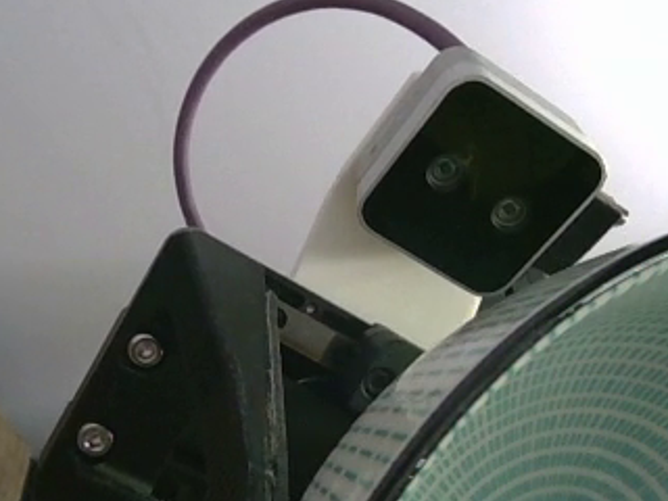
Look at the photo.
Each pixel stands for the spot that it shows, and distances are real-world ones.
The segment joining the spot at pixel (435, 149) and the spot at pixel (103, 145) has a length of 47.9cm.
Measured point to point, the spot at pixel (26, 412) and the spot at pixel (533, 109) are 59.1cm apart.
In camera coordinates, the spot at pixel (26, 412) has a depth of 66.0cm.
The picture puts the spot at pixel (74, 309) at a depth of 64.6cm.
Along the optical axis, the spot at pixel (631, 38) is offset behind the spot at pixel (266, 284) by 49.1cm.
